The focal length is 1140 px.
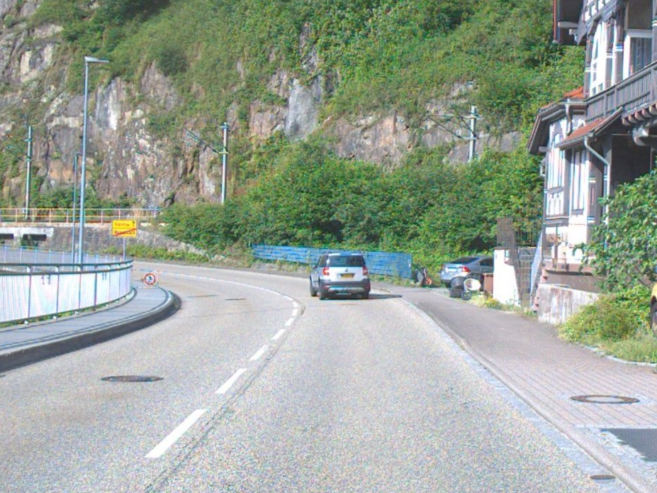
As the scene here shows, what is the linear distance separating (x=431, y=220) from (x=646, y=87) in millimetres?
34484

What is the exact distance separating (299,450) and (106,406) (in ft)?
11.6

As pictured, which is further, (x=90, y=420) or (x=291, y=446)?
(x=90, y=420)

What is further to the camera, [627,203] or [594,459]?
[627,203]

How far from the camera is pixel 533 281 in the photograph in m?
30.1

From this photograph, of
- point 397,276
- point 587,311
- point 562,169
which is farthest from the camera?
point 397,276

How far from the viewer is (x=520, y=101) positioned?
74361 mm

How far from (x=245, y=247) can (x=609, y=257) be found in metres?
52.0

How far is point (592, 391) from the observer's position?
1381 centimetres

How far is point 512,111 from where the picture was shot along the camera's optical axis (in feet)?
244

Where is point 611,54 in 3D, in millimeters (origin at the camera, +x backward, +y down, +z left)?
(-28607, -4627, -7159)

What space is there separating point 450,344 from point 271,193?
1995 inches

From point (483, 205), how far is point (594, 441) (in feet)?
158

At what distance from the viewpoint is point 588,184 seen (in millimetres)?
29051

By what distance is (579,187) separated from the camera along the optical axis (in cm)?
2996

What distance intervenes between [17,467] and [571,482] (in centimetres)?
423

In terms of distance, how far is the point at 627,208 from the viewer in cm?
2292

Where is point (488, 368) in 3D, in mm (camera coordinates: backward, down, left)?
(-16825, 1718, -2372)

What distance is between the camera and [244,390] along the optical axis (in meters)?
14.1

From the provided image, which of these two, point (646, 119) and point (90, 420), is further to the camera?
point (646, 119)

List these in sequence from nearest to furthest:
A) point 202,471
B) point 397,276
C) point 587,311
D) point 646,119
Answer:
point 202,471 → point 587,311 → point 646,119 → point 397,276

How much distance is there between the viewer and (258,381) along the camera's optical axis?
49.6ft

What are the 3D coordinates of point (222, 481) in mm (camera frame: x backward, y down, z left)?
(-8351, 1625, 770)
